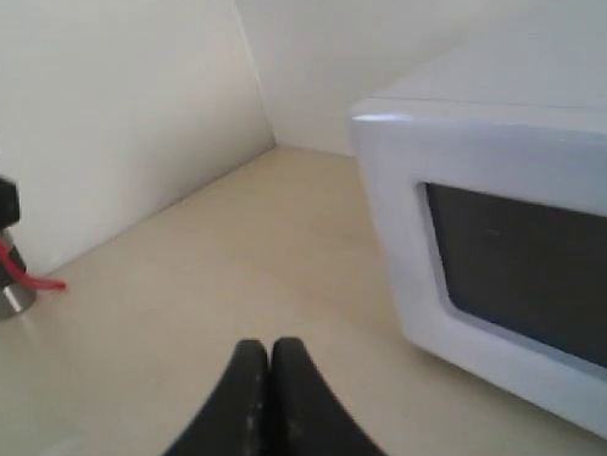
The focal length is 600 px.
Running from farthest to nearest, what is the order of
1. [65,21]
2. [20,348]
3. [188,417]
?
[65,21] → [20,348] → [188,417]

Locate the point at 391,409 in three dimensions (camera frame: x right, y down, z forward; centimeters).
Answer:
(7.8, 16.0, 54.1)

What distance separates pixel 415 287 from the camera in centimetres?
51.9

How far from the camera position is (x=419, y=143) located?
0.426 metres

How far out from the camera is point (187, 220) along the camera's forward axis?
1029 mm

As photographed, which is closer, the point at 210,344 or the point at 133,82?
the point at 210,344

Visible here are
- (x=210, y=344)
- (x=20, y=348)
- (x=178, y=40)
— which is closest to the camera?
(x=210, y=344)

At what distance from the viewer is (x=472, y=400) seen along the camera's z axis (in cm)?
52.8

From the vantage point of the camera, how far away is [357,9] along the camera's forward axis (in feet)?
2.891

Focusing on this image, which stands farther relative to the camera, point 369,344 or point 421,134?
point 369,344

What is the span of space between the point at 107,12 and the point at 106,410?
2.073ft

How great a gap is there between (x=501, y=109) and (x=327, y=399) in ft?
1.113

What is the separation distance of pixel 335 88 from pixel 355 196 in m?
0.201

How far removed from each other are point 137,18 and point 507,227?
0.785 metres

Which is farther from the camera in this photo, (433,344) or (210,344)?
(210,344)

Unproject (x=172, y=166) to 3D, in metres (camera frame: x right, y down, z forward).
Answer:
(-0.239, -0.112, 1.083)

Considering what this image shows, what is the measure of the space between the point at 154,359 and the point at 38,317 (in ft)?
0.882

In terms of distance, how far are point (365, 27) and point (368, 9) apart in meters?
0.030

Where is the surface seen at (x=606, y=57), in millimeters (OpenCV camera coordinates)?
(204, -115, 420)

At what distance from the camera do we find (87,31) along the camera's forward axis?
93.4 cm

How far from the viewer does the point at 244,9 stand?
1082 millimetres

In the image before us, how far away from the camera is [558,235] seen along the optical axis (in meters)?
0.384

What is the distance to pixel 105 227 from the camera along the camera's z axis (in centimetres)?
102.3
